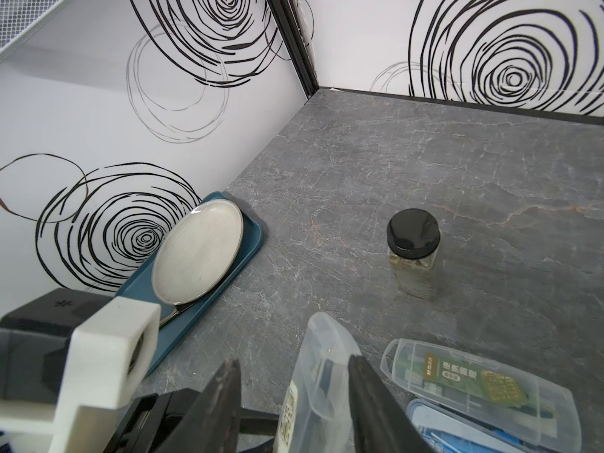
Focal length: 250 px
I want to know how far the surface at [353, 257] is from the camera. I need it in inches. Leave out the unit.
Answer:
13.8
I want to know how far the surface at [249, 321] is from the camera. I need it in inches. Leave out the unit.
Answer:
14.3
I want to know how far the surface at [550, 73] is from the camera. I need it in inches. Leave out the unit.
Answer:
13.6
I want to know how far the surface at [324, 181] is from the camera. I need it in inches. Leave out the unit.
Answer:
17.7
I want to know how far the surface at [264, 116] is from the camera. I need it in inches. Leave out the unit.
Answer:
24.9
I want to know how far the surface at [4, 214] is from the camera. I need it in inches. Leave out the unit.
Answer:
16.0
